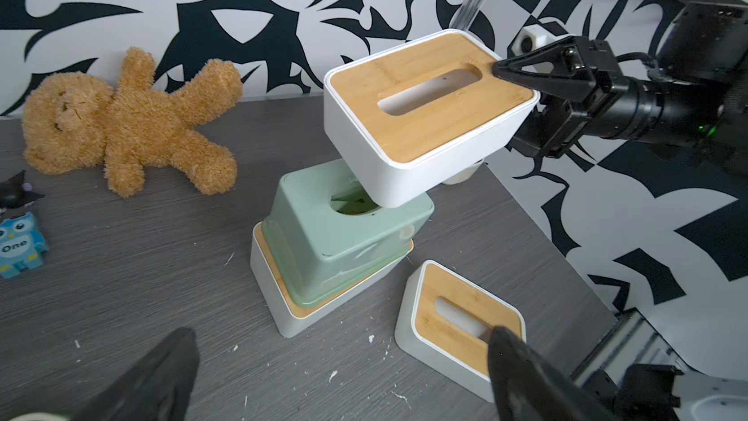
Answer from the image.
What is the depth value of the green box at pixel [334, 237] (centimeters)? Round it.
30
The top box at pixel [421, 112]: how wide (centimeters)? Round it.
16
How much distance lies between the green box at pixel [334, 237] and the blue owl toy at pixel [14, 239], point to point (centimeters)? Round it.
40
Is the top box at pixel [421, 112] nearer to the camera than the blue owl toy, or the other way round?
top box
